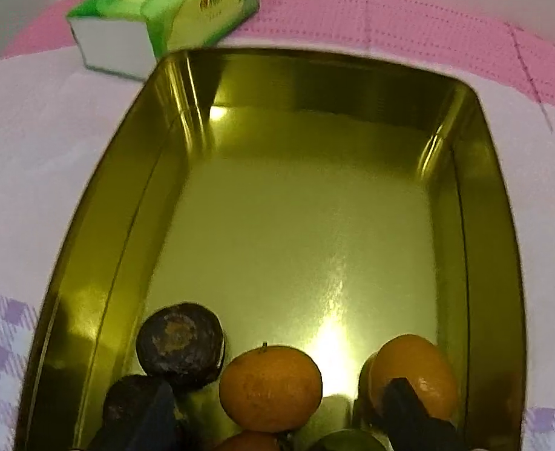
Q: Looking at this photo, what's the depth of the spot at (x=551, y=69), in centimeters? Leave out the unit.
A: 28.4
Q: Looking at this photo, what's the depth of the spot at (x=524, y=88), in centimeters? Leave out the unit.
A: 26.2
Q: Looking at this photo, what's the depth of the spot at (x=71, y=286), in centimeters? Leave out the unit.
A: 13.4
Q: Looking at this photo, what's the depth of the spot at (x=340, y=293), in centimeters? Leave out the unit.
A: 16.8
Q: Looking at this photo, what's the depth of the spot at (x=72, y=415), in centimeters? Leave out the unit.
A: 12.8
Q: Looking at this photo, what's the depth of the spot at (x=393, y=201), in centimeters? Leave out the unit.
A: 19.4
